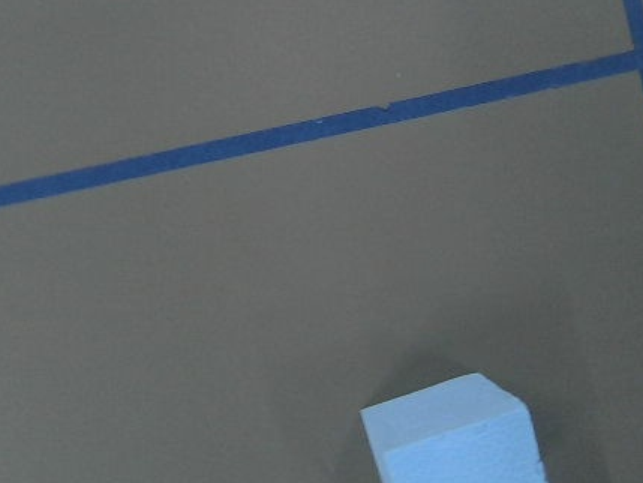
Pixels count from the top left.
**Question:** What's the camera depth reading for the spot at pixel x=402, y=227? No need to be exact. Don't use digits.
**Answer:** Thirty-one centimetres.

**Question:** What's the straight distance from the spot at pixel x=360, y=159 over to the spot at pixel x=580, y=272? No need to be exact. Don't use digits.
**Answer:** Eleven centimetres.

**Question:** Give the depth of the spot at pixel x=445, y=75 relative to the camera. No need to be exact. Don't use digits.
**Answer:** Thirty-one centimetres.

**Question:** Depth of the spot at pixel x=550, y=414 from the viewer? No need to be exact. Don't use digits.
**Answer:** Thirty-two centimetres.

